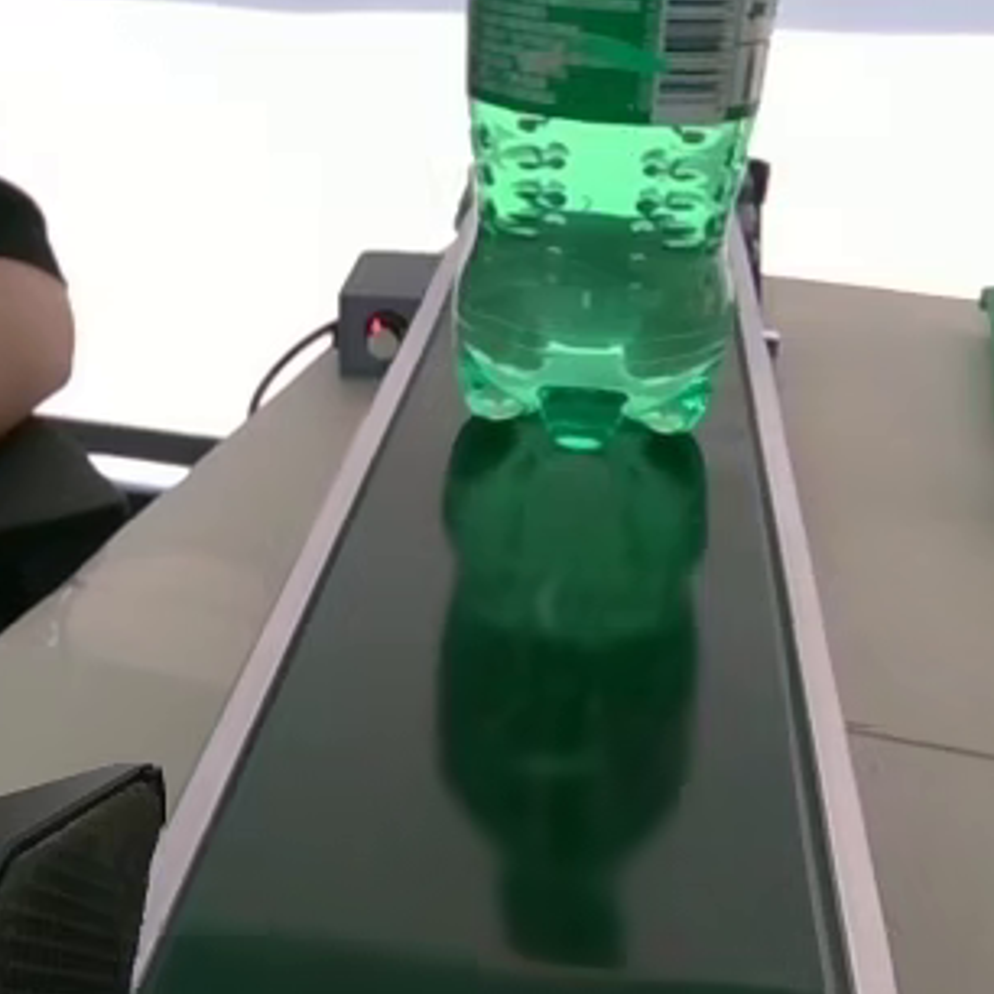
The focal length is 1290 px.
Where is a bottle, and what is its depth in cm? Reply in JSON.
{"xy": [618, 8], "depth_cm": 24.2}
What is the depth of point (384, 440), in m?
0.301
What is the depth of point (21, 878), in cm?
7.6
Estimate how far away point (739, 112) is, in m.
0.260
